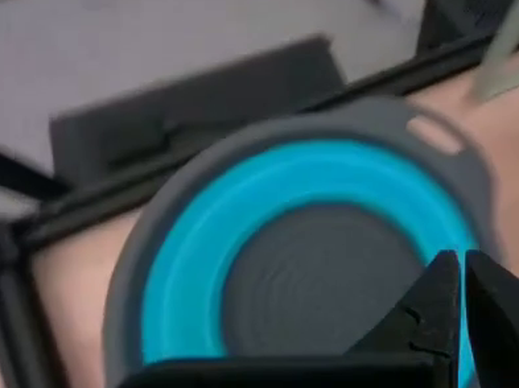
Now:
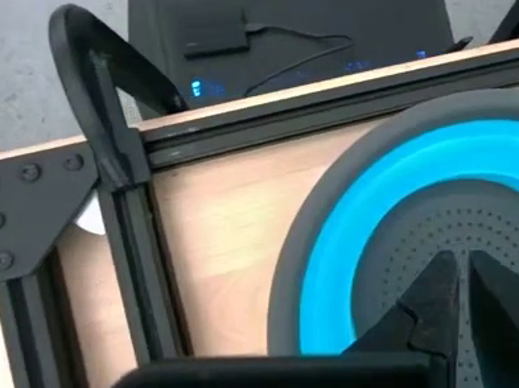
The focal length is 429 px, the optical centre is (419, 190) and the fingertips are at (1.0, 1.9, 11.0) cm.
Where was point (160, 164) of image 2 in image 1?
[32, 244]
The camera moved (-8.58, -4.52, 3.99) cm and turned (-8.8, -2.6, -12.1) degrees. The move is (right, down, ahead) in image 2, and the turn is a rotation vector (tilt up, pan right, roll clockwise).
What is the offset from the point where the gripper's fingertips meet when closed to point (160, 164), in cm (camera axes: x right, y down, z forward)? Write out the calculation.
Match in image 1: (32, 244)
Lens distortion: small
Corrected for the turn = (32, 244) rotated by (8.8, 2.6, 12.1) degrees = (68, 100)
Disparity in x = 68 - 160 = -92 px
Pixels from centre = 68 - 419 = -351 px
Depth = (focal length * move right - pixels from centre * move ahead) / disparity = (429 * (-8.58) - (-351) * 3.99) / (-92) = (-3680.82 - (-1400.49)) / (-92) = -2280.33 / (-92) = 24.8 cm
Right of the camera ≈ -15.1 cm
Down from the camera ≈ -1.6 cm
From the fingertips = (right, down, depth) - fingertips = (-15.1, -1.6, 24.8) - (1.0, 1.9, 11.0) = (-16.1, -3.5, 13.8) cm
Between the fingers? no
